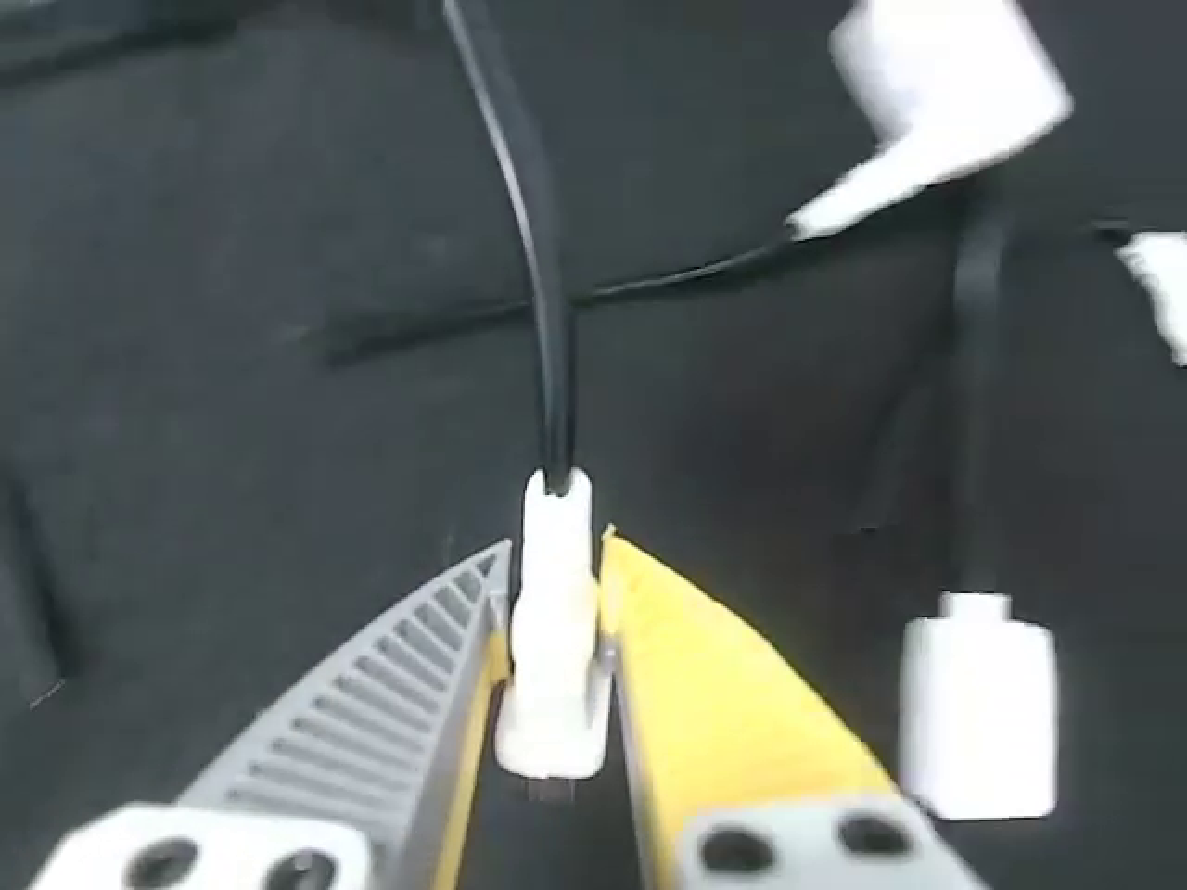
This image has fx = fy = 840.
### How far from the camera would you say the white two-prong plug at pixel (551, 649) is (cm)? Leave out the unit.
11.9

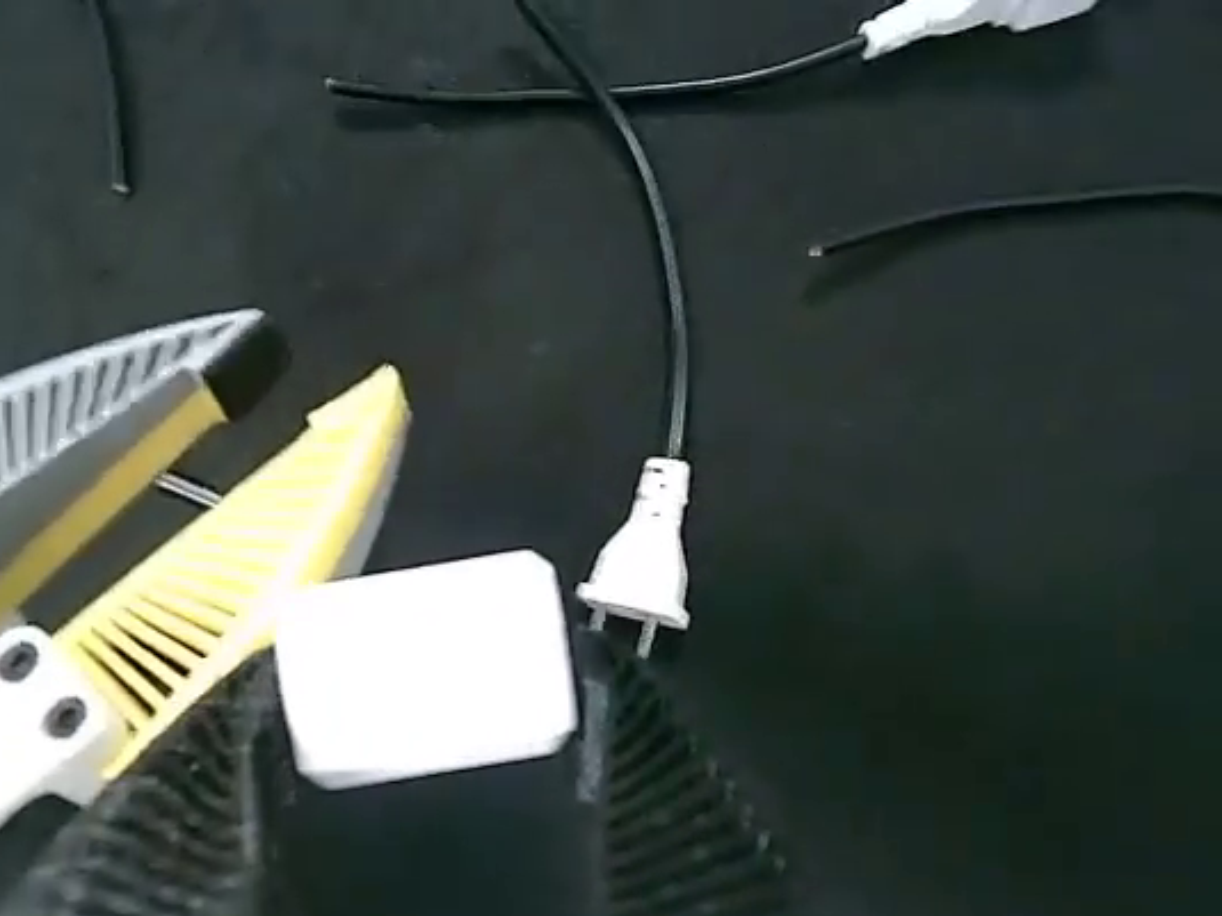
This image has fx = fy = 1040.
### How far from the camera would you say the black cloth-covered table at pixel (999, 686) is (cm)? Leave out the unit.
24.6

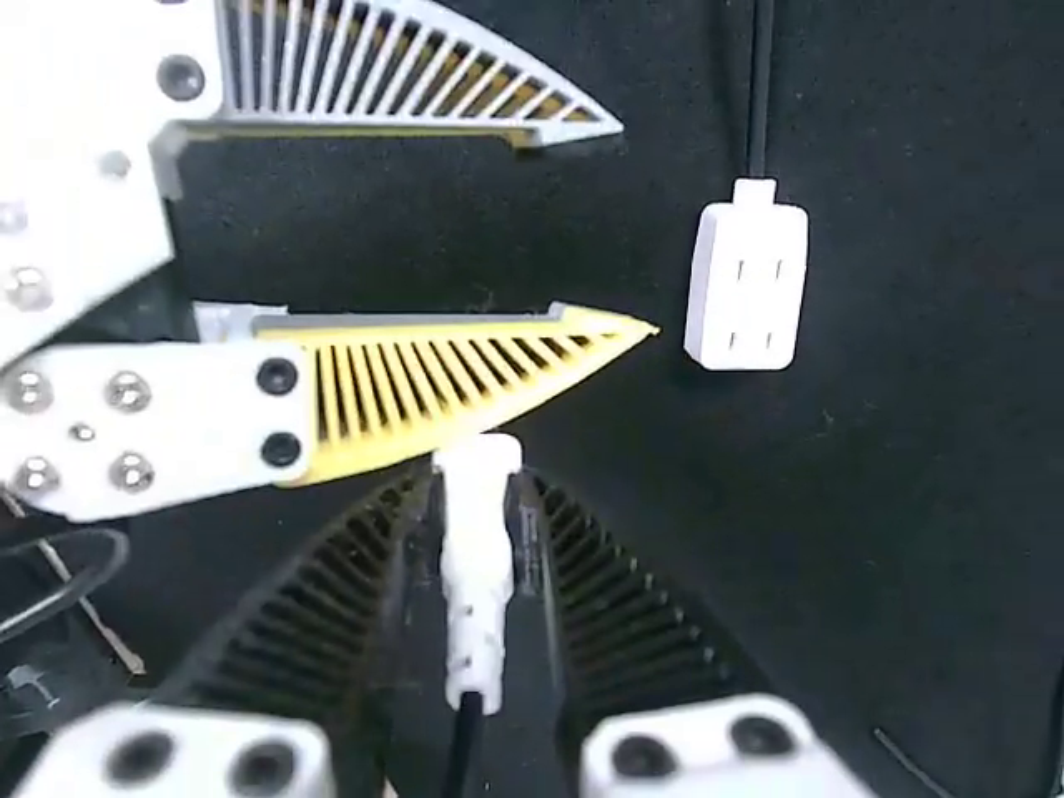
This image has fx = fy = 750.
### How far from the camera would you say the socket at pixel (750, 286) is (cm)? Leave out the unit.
23.1

